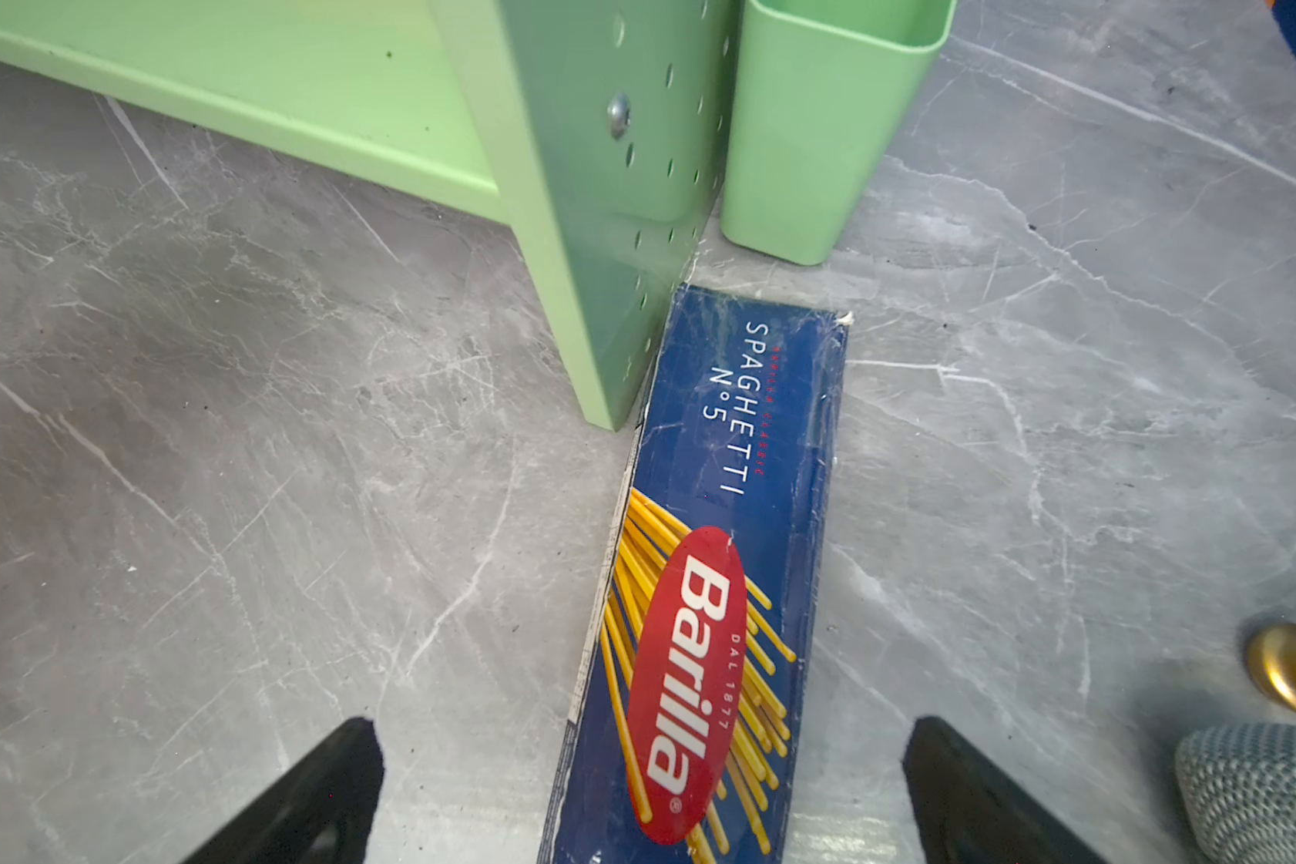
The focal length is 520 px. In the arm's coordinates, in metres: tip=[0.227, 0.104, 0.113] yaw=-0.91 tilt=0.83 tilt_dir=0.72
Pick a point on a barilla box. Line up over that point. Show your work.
Barilla box: at (735, 417)
Where the gripper would land: (656, 709)
Offset right in the image ≈ 0.029 m
Offset up in the image ≈ 0.089 m
Image right, in the arm's axes = (cos(yaw), sin(yaw)) = (cos(-0.91), sin(-0.91)) = (0.614, -0.790)
Image up, in the arm's axes = (-sin(yaw), cos(yaw)) = (0.790, 0.614)
Move = offset right * image right + offset up * image up = 0.029 * (0.614, -0.790) + 0.089 * (0.790, 0.614) = (0.088, 0.032) m
Target = tip + move = (0.227, 0.104) + (0.088, 0.032) = (0.315, 0.136) m
Length of the move = sqrt(0.088^2 + 0.032^2) = 0.094 m
Already lined up (within 0.02 m)? 0.094 >= 0.02, so no
